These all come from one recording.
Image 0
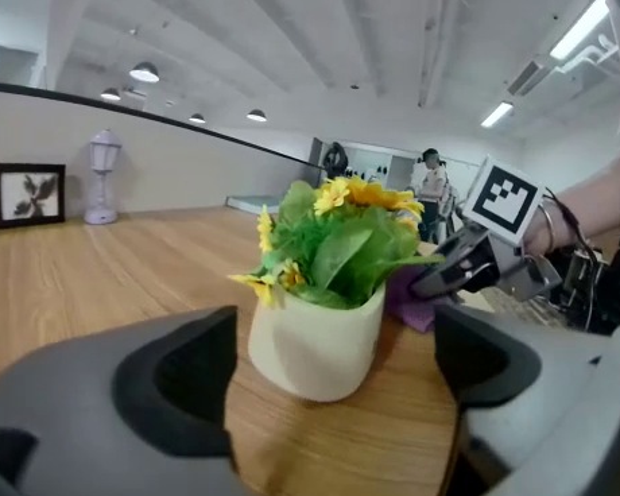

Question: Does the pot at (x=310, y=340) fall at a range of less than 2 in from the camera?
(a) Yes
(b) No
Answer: (b)

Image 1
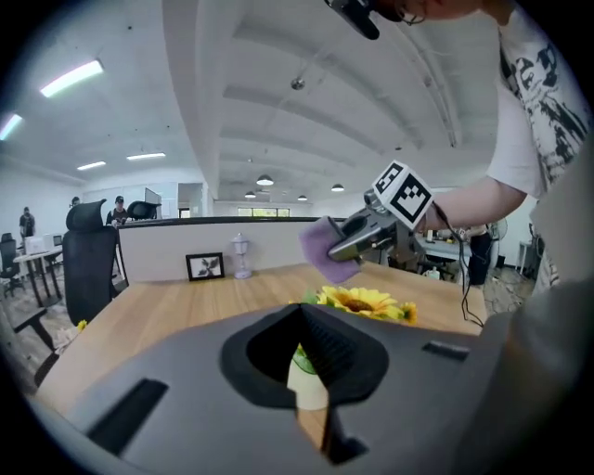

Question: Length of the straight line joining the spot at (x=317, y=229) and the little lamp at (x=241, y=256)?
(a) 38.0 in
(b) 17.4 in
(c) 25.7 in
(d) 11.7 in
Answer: (b)

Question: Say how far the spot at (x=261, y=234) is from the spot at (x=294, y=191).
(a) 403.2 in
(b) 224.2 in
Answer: (b)

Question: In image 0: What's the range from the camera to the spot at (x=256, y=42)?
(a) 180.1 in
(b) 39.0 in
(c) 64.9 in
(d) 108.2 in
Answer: (d)

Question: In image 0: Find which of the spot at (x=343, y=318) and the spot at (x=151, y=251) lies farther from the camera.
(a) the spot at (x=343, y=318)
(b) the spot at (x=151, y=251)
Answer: (b)

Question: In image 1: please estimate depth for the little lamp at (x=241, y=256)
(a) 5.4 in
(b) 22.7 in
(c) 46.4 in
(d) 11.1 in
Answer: (b)

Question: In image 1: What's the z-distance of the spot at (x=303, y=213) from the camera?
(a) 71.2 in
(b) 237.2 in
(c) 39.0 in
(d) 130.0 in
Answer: (b)

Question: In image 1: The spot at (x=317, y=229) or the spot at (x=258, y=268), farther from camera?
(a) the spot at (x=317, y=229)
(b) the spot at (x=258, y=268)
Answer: (b)

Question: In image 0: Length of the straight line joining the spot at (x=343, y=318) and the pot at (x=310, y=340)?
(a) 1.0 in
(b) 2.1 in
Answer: (a)

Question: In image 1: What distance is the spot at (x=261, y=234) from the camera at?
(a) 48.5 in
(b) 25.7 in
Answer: (b)

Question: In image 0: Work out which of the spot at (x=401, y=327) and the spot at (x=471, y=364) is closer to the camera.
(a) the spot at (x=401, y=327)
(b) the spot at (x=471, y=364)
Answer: (b)

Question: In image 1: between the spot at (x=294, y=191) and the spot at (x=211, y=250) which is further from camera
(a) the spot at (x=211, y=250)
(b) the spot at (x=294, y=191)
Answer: (b)

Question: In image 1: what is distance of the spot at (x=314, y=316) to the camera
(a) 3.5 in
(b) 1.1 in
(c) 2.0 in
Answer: (a)

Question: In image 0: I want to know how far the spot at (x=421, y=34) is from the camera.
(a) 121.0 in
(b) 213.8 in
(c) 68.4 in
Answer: (c)

